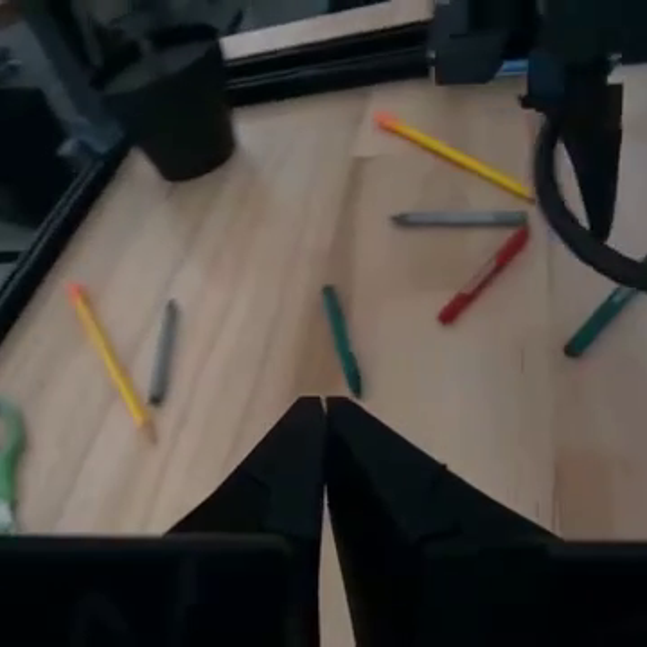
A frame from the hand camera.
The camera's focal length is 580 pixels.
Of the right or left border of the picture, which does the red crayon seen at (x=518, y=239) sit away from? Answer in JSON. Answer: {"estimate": "left"}
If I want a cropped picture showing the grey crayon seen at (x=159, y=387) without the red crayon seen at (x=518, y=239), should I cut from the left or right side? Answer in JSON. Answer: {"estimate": "right"}
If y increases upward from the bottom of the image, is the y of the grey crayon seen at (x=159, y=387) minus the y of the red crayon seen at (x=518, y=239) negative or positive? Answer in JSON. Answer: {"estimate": "negative"}
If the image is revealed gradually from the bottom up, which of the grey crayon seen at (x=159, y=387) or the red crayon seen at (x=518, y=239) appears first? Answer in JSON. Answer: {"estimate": "the grey crayon"}
